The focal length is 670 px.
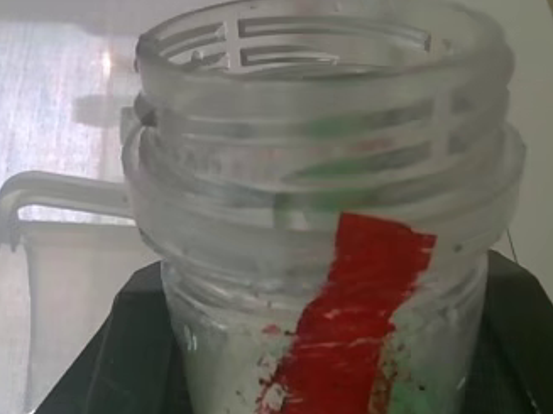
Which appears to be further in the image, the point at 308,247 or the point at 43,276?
the point at 43,276

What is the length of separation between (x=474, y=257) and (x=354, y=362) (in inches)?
0.61

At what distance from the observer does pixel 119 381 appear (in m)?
0.07

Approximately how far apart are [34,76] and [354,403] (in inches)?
33.72

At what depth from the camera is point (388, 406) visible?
6.5 centimetres

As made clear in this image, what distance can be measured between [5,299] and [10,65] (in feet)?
1.82

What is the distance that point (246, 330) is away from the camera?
6.4 centimetres

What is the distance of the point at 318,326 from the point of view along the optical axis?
2.43 inches

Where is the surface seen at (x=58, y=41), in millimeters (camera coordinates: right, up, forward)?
(-283, 214, 854)

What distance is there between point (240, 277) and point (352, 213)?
12mm

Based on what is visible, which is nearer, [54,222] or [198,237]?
[198,237]

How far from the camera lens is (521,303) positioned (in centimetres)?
7.3

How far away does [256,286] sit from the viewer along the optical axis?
0.06m

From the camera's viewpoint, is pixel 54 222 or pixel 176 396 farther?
pixel 54 222

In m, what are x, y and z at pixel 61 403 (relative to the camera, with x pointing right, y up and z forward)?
(-0.021, -0.019, 0.065)

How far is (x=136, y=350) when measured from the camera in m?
0.07

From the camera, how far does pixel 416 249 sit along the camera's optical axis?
6.1 cm

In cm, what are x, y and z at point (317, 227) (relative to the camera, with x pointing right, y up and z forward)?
(0.4, -0.2, 6.0)

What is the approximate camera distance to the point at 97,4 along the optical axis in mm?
871

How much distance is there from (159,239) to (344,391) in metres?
0.02

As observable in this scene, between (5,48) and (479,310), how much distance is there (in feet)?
2.88
